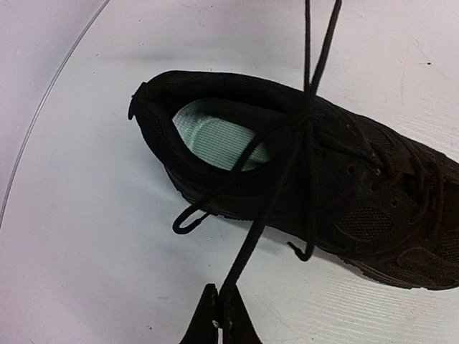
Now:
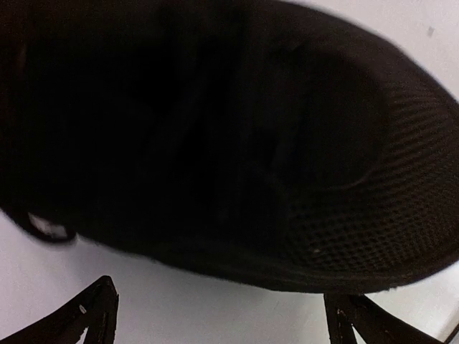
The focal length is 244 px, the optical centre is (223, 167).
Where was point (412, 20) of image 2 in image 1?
[416, 52]
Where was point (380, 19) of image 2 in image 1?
[401, 59]
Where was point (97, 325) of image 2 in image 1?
on the gripper
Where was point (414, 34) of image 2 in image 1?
[420, 60]
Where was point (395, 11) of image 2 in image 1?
[407, 51]
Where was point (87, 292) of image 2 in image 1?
on the gripper
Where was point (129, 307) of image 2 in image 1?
[325, 272]
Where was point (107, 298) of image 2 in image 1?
on the gripper
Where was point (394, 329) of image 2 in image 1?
on the gripper
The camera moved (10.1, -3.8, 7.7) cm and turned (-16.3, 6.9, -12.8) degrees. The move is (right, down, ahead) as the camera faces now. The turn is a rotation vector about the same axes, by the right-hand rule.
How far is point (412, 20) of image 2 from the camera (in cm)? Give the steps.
In image 1: (416, 52)
Lens distortion: too large to triangulate
Depth by eye ≈ 10.4 cm
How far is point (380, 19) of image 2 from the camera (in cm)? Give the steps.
In image 1: (401, 59)
Lens distortion: too large to triangulate
Depth by eye ≈ 10.7 cm
